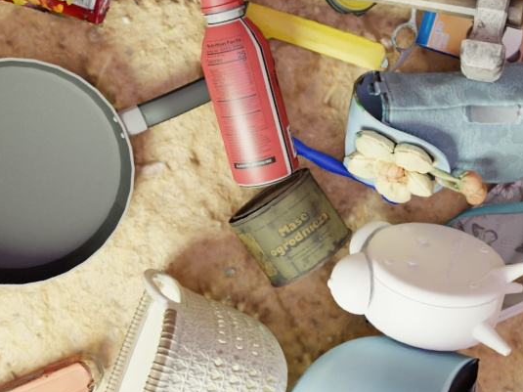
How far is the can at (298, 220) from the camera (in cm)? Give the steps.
Edge pixels: (252, 256), (331, 203)
Real size across the line of sight ≈ 8.8 cm
Size in the image = √((331 - 252)² + (256 - 203)²) = 95 px
Focal length ≈ 900 px
Distance from the camera = focal length · real size / size in the image = 900 · 8.8 / 95 = 83.4 cm
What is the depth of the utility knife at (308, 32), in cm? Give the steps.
Edge pixels: (245, 14), (386, 58)
Real size across the line of sight ≈ 13.8 cm
Size in the image = √((386 - 245)² + (58 - 14)²) = 148 px
Distance from the camera = focal length · real size / size in the image = 900 · 13.8 / 148 = 83.9 cm
